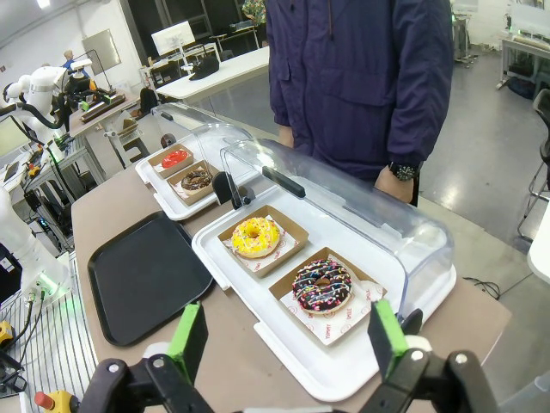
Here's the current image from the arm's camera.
i need the depth for the surface at (14, 141)
1. 75.9 centimeters
2. 121.3 centimeters
3. 309.5 centimeters
4. 193.8 centimeters
4
When you look at this picture and think about how far things are from the camera, which would you say is nearer, the surface at (38, 304) or the surface at (15, 274)?
1. the surface at (15, 274)
2. the surface at (38, 304)
2
Estimate, in the real 3D scene, the distance from the surface at (131, 129) to the surface at (15, 274).
1. 94.6 centimeters
2. 165.9 centimeters
2
How far away from the viewer does the surface at (69, 368) sit?
1. 62.6 centimeters
2. 107.0 centimeters
1
Depth reading at the surface at (131, 129)?
1. 256.9 centimeters
2. 139.2 centimeters
1
distance from camera to the surface at (122, 179)?
1. 47.6 centimeters
2. 100.4 centimeters
2
